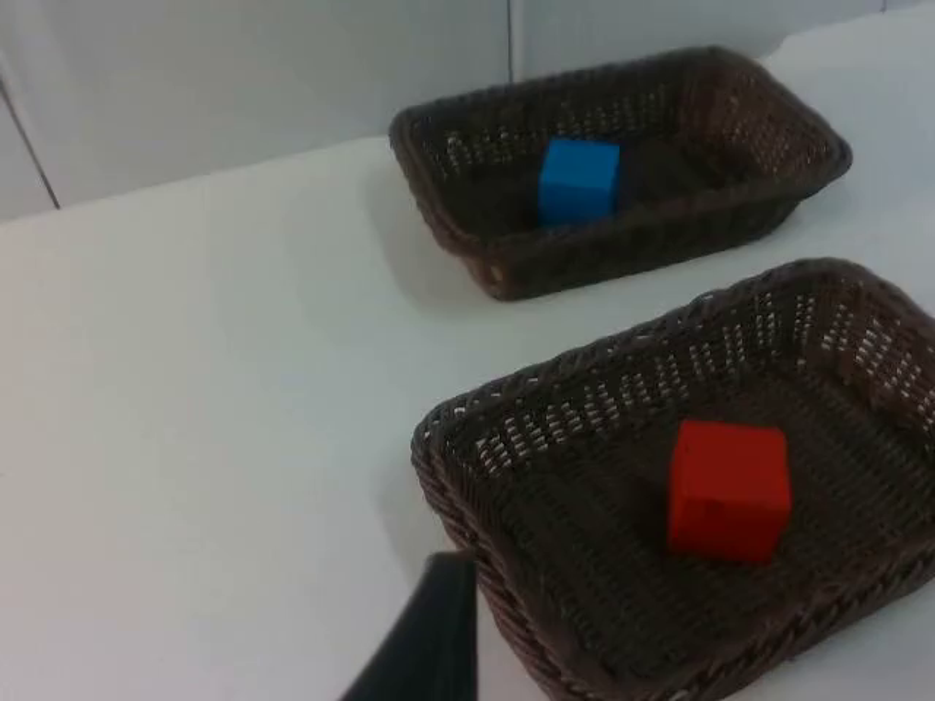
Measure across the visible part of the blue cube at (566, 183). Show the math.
Physical size ≈ 5.4 cm
Opposite edges: (538, 183), (618, 183)
Size in the image = 618 - 538 = 80 px
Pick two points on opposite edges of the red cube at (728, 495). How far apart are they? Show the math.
Physical size ≈ 6.8 cm
Opposite edges: (725, 560), (733, 424)
Size in the image = √((733 - 725)² + (560 - 424)²) = 136 px
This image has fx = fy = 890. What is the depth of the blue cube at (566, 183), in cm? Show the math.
Distance = focal length × physical size / size in the image = 890 × 5.4 / 80 = 60.1 cm
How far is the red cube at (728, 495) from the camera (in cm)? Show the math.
Distance = focal length × physical size / size in the image = 890 × 6.8 / 136 = 44.5 cm
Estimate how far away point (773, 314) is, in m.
0.534
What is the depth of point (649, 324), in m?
0.511
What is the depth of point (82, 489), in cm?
52.7
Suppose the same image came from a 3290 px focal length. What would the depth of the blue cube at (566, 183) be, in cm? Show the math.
Distance = focal length × physical size / size in the image = 3290 × 5.4 / 80 = 222.1 cm
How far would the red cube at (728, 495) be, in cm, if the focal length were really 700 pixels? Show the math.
Distance = focal length × physical size / size in the image = 700 × 6.8 / 136 = 35.0 cm
